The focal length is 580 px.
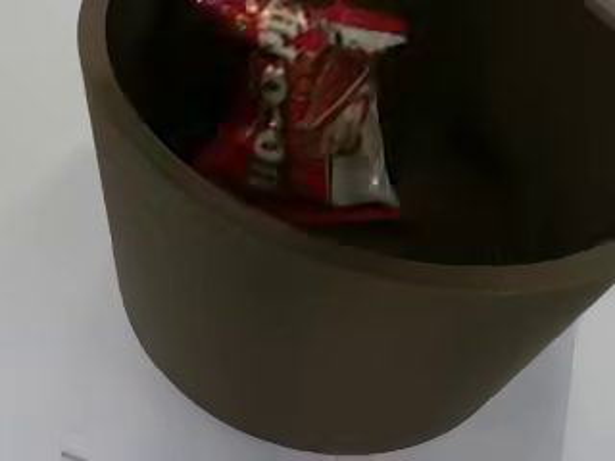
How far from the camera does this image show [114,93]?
0.128m

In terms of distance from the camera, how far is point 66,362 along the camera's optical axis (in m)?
0.192

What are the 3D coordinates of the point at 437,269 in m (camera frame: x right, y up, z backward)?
(0.026, -0.008, -0.118)

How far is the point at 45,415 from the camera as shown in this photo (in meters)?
0.181

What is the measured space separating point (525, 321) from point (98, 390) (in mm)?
132

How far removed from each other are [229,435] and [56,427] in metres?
0.052

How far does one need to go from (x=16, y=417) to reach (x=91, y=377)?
0.024 meters

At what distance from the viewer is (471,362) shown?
14.6 cm

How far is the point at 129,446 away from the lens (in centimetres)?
17.9

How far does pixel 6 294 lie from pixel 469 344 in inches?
6.18

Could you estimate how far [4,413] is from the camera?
179 mm

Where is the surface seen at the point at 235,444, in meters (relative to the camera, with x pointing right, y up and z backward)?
(-0.024, -0.067, -0.184)

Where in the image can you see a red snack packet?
[308, 106]

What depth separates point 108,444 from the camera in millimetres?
178

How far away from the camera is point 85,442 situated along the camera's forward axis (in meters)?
0.178
